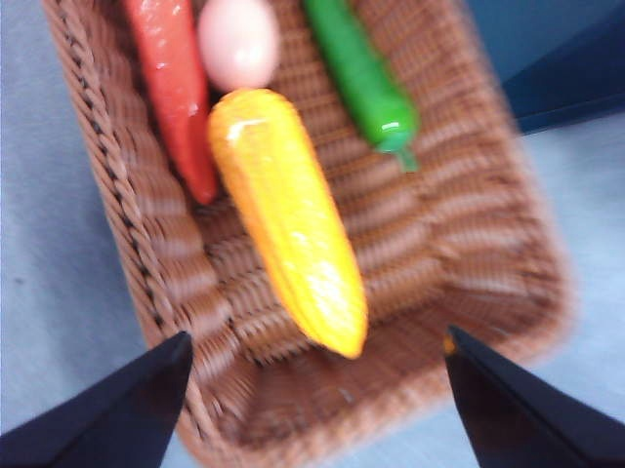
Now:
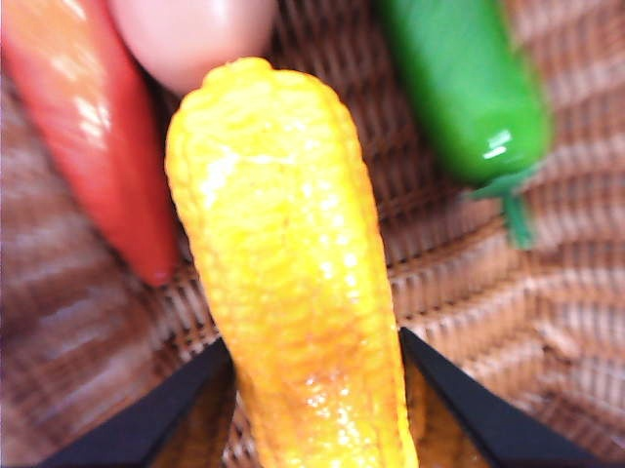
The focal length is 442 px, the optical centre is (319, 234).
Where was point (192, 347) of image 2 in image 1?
[218, 258]
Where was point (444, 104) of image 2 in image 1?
[367, 108]
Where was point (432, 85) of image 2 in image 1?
[360, 99]
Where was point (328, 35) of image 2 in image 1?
[302, 81]
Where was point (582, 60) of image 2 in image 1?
[432, 90]
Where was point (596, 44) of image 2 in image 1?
[437, 82]
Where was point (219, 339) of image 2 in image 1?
on the gripper
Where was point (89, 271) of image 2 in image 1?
[168, 189]
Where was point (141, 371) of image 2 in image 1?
[193, 256]
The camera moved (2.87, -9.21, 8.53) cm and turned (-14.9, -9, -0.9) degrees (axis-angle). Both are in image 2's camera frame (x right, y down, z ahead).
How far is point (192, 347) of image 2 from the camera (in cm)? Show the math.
Same point in image 1: (218, 258)
Lens distortion: small
Corrected for the turn = (218, 258) rotated by (14.9, 9, 0.9) degrees = (289, 141)
Disparity in y = 141 − 347 = -206 px
Pixels from centre = 141 − 234 = -93 px
Depth = (focal length × move down − pixels from centre × move ahead) ÷ disparity = (442 × (-9.21) − (-93) × 8.53) ÷ (-206) = (-4070.82 − (-793.29)) ÷ (-206) = -3277.53 ÷ (-206) = 15.9 cm
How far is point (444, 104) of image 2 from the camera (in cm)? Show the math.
Same point in image 1: (367, 108)
Lens distortion: small
Corrected for the turn = (367, 108) rotated by (14.9, 9, 0.9) degrees = (453, -35)
Disparity in y = -35 − 104 = -139 px
Pixels from centre = -35 − 234 = -269 px
Depth = (focal length × move down − pixels from centre × move ahead) ÷ disparity = (442 × (-9.21) − (-269) × 8.53) ÷ (-139) = (-4070.82 − (-2294.57)) ÷ (-139) = -1776.25 ÷ (-139) = 12.8 cm
